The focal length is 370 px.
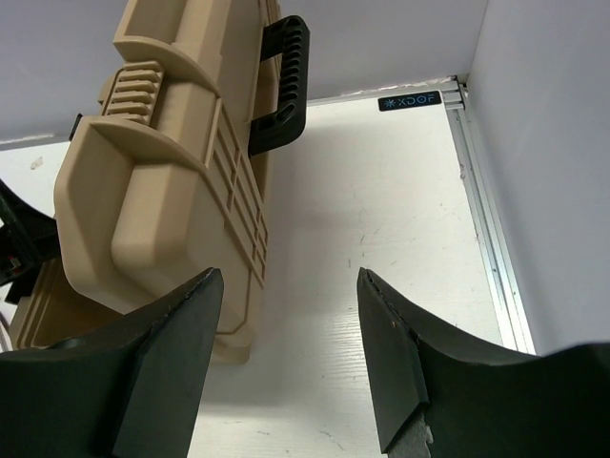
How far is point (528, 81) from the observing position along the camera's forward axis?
471 millimetres

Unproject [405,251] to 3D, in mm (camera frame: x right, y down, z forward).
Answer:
(148, 25, 550)

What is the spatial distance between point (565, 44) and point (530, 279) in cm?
28.5

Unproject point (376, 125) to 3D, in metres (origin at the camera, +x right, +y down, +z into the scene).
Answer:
(0.127, -0.195, 0.668)

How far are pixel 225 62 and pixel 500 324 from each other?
46.0 cm

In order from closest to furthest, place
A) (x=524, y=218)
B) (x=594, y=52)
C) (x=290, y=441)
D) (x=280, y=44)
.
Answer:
(x=280, y=44) < (x=594, y=52) < (x=290, y=441) < (x=524, y=218)

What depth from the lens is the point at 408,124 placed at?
25.84 inches

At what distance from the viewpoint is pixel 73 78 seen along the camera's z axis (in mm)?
708

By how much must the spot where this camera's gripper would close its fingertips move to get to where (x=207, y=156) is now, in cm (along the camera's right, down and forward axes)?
(-4.5, -5.7, 4.7)

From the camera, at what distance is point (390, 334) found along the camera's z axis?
0.316 ft

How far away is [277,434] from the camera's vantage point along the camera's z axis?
468 mm

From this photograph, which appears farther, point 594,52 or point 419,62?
point 419,62

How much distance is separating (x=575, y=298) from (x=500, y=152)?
0.841 ft

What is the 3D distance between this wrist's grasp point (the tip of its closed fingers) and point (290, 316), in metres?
0.400

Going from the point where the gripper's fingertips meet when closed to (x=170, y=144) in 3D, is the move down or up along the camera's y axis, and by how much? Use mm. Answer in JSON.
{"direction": "up", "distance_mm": 58}

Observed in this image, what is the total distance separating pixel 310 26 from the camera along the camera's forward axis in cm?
61.5

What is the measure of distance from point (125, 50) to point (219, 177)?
0.078m

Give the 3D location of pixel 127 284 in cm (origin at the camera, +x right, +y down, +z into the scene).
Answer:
(-7.8, 2.2, 16.2)

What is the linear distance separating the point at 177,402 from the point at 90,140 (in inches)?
4.18

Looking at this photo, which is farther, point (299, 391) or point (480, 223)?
point (480, 223)

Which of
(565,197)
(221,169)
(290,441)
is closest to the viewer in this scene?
(221,169)

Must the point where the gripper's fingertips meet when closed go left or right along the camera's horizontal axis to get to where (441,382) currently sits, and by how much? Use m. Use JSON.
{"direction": "right", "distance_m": 0.029}

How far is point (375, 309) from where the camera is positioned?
0.381 feet

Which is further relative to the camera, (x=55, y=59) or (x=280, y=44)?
(x=55, y=59)

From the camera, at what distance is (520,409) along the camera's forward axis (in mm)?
45

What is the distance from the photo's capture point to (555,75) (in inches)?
16.21

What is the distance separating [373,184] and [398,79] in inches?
9.54
